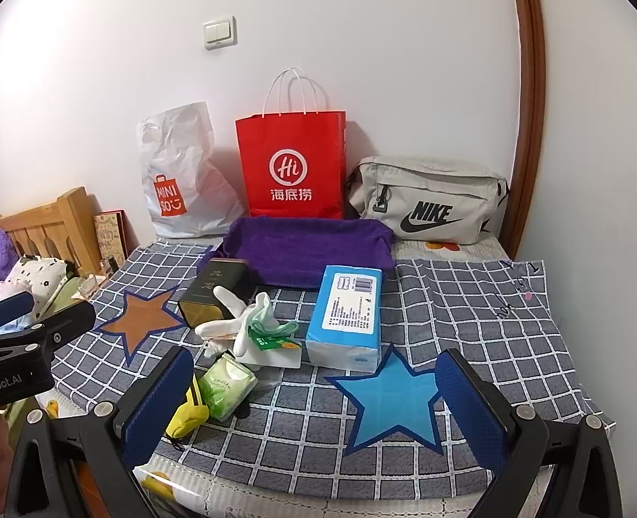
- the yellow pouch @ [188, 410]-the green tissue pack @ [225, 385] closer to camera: the yellow pouch
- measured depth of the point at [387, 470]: 23.0 centimetres
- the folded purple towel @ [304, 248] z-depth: 60.5 centimetres
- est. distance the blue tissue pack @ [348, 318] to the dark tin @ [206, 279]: 23.0 centimetres
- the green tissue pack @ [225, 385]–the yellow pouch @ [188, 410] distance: 5.8 centimetres
